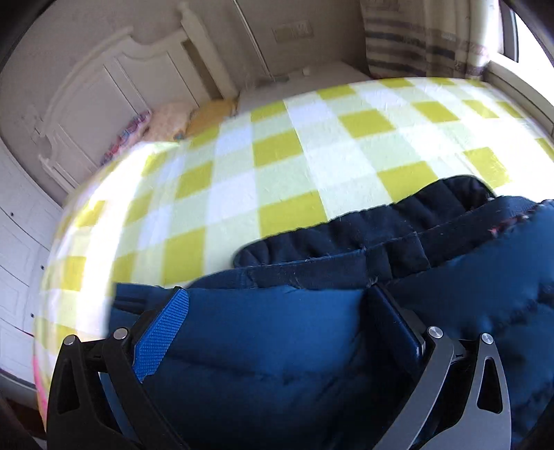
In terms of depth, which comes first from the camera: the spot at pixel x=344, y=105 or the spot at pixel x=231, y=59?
The spot at pixel x=344, y=105
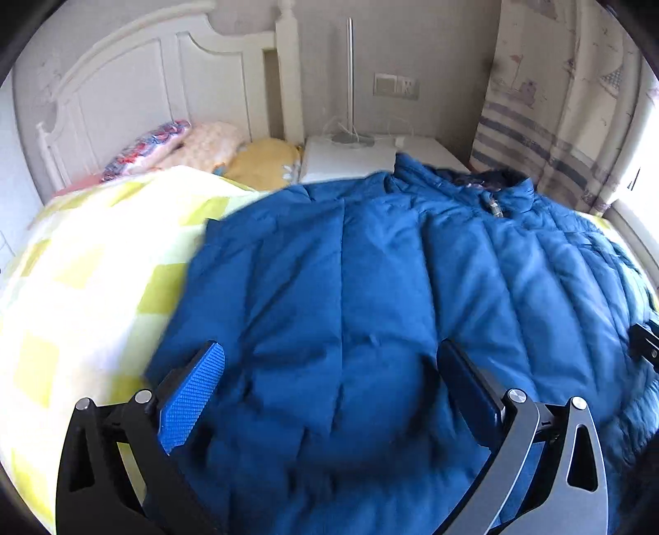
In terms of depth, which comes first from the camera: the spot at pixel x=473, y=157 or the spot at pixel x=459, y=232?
The spot at pixel x=459, y=232
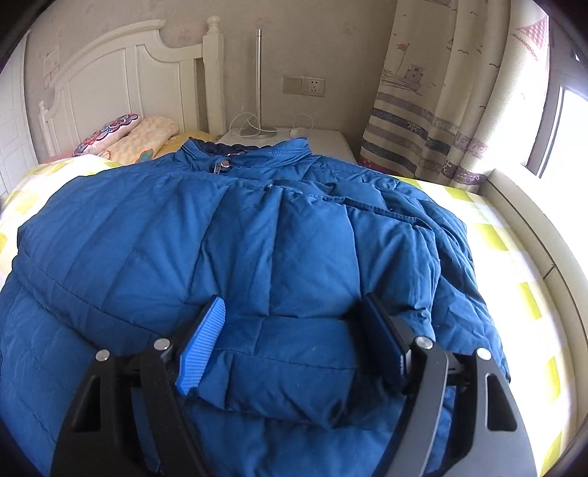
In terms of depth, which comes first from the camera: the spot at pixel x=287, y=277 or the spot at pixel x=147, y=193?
The spot at pixel x=287, y=277
